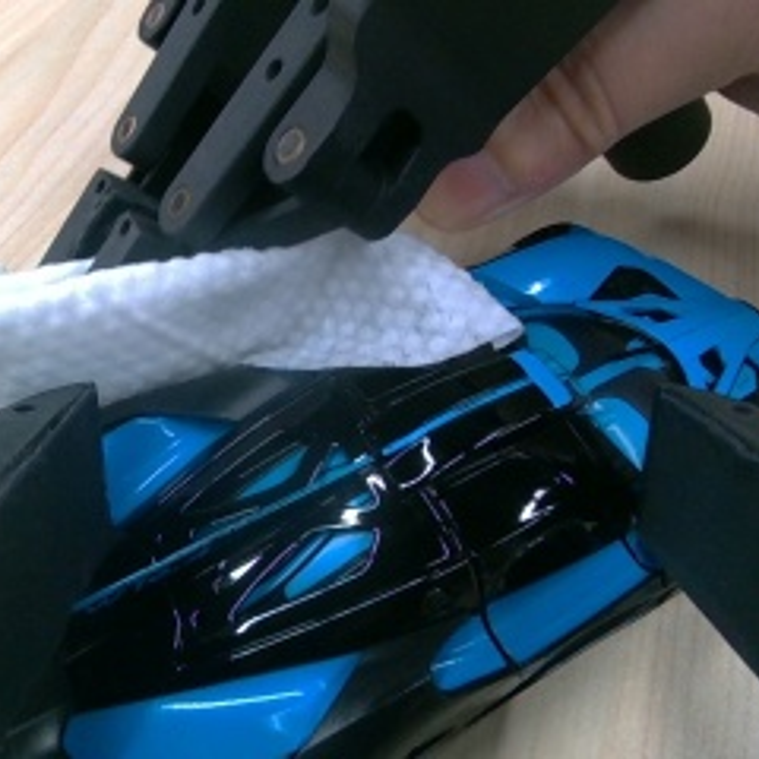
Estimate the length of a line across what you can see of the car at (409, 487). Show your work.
Actual size: about 5.1 cm
Opposite edges: (362, 368), (496, 703)
Size in the image = sqrt((496 - 362)^2 + (703 - 368)^2) = 361 px
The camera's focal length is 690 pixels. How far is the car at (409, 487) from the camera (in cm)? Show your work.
Depth = focal length * actual size / size in the image = 690 * 5.1 / 361 = 9.7 cm
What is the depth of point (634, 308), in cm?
12.8
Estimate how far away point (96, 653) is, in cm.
8.3
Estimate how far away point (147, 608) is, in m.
0.086
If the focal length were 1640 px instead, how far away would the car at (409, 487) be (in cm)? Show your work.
Depth = focal length * actual size / size in the image = 1640 * 5.1 / 361 = 23.2 cm
